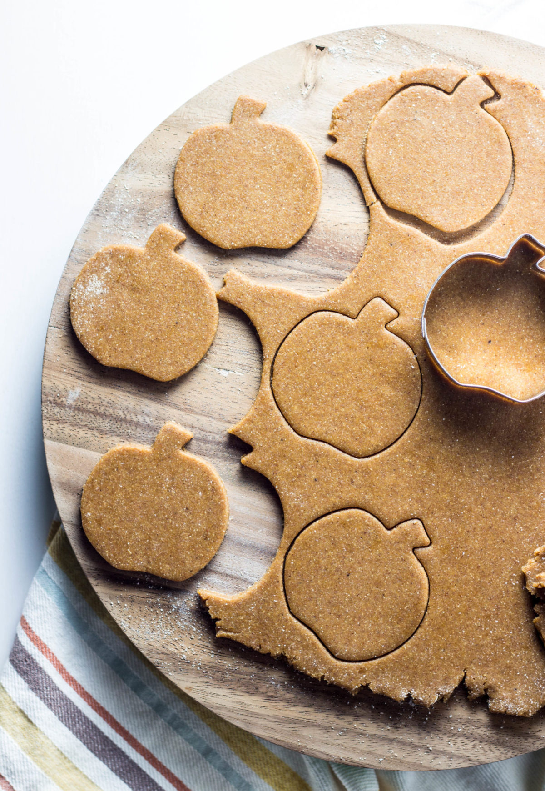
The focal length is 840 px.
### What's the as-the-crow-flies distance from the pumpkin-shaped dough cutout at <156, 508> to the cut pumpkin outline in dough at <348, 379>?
I get 113 mm.

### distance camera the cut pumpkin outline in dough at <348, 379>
It's about 410 mm away.

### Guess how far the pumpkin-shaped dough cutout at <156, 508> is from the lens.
Approximately 409 mm.

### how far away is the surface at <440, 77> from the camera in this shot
I'd estimate 420 mm.

